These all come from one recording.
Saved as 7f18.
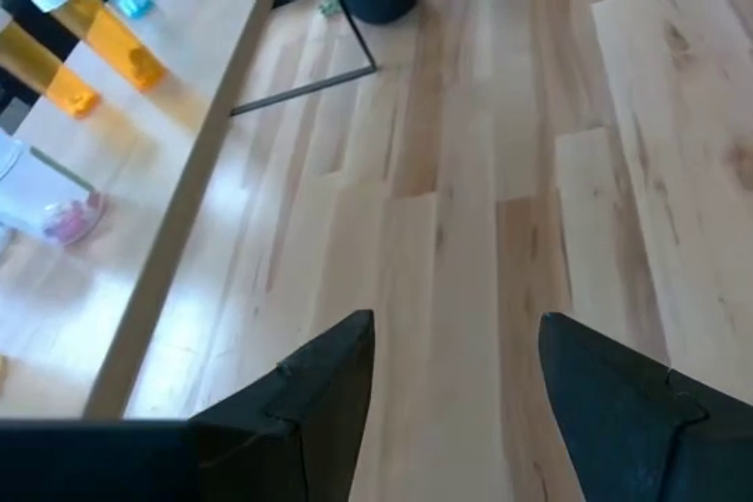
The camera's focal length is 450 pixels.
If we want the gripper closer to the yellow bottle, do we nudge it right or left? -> left
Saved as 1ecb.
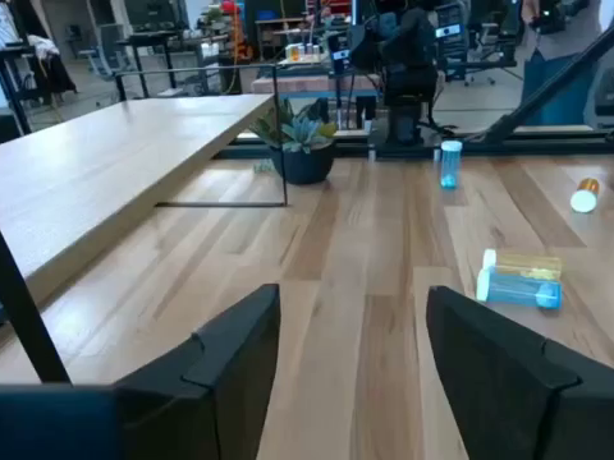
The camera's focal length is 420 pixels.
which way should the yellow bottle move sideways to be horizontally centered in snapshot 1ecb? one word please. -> left
